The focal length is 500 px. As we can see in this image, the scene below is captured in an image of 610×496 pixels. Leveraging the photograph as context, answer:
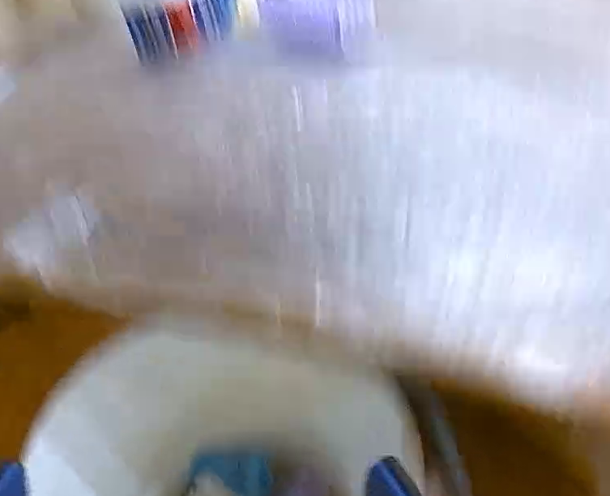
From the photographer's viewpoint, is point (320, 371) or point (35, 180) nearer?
point (35, 180)

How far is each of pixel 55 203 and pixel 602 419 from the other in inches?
9.82

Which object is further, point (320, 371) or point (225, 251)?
point (320, 371)

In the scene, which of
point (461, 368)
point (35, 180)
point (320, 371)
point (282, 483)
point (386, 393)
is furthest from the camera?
point (282, 483)

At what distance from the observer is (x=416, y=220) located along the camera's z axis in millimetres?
184

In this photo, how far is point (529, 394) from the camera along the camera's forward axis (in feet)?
0.441

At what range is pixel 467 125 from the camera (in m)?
0.221

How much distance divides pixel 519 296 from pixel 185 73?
0.777ft

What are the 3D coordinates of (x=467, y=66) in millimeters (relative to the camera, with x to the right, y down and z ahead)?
(94, -104, 259)

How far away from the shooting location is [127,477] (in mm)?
389

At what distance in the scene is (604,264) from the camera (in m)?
0.159

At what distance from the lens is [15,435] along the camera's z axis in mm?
1047

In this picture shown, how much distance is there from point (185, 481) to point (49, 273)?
340 millimetres

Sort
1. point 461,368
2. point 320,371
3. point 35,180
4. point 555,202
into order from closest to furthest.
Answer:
point 461,368 → point 555,202 → point 35,180 → point 320,371

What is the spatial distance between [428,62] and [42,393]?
4.079 ft

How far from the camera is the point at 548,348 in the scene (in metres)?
0.141

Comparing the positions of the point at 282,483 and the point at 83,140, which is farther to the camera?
the point at 282,483

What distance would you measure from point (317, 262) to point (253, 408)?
0.999ft

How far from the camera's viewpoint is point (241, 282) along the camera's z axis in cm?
17.5

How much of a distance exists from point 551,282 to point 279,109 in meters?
0.154

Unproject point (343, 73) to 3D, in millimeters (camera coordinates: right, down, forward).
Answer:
(25, -97, 266)

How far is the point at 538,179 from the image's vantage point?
191 mm

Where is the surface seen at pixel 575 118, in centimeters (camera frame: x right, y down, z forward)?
(13.7, -6.9, 21.8)
